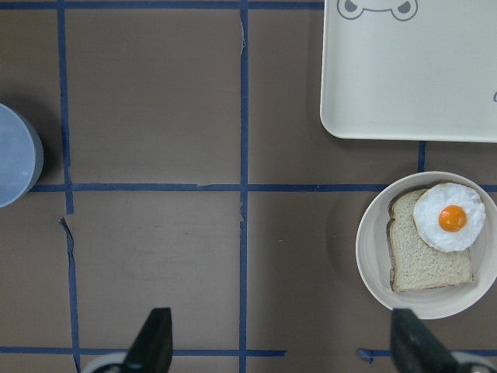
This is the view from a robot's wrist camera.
fingertips → the plate @ <443, 302> ... 42.4 centimeters
the bread distance along gripper axis ... 31.5 centimeters
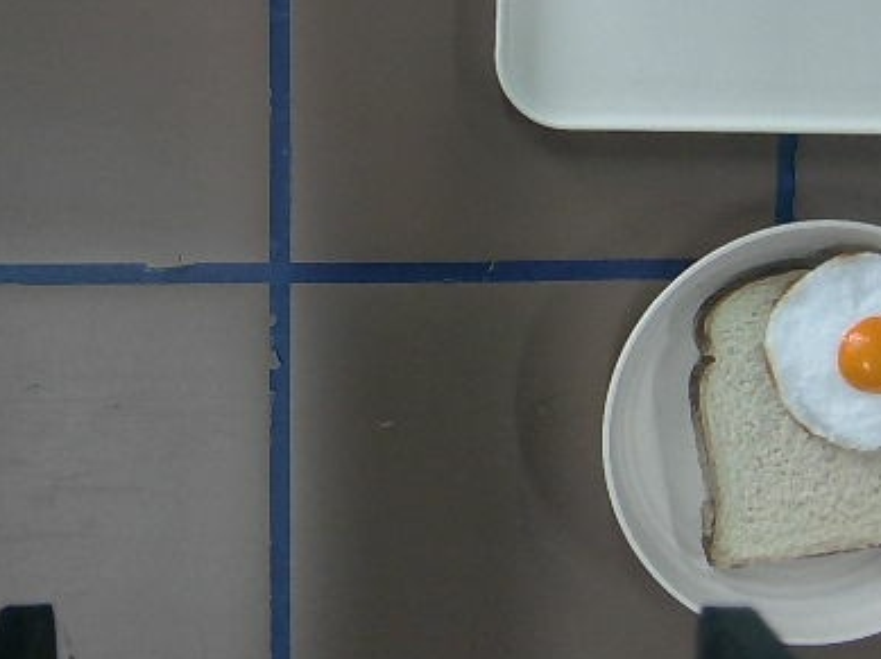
fingertips → the plate @ <841, 596> ... 43.3 centimeters
the bread distance along gripper axis ... 32.2 centimeters
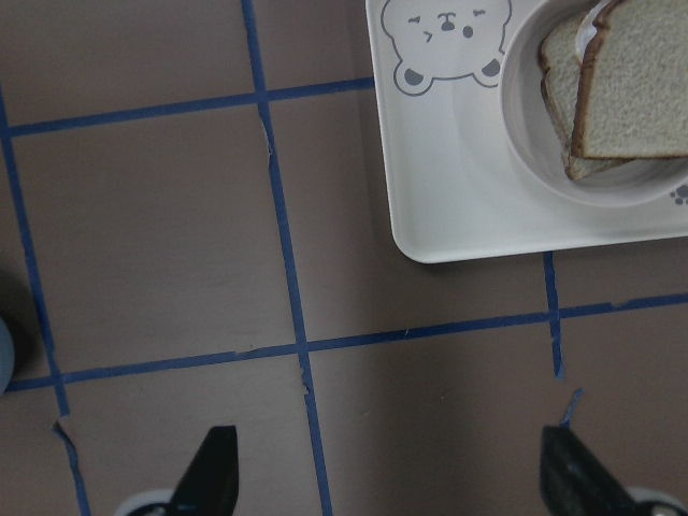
fingertips → the bread @ <631, 106> ... 38.2 centimeters
